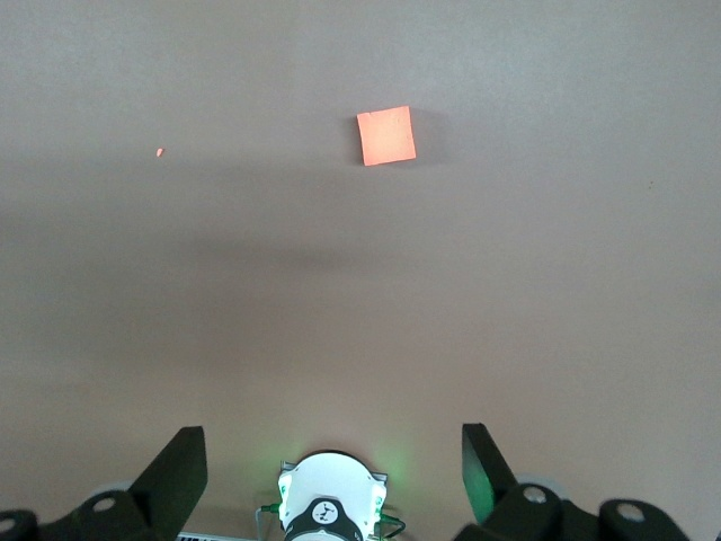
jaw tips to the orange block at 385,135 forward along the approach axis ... 40 cm
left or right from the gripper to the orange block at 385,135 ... Right
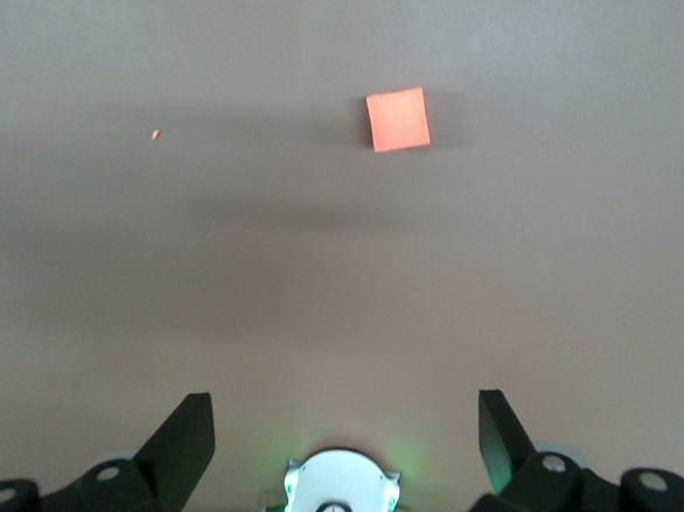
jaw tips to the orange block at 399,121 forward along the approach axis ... 37 cm
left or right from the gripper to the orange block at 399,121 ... Right
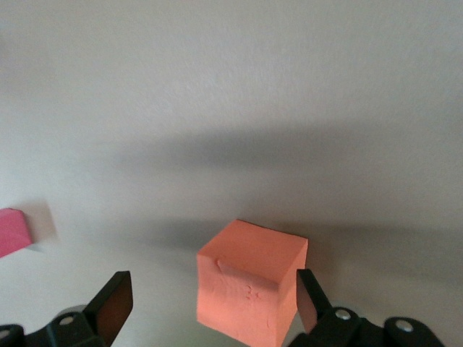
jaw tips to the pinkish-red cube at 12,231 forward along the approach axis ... 19 cm
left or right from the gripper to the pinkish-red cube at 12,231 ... Left
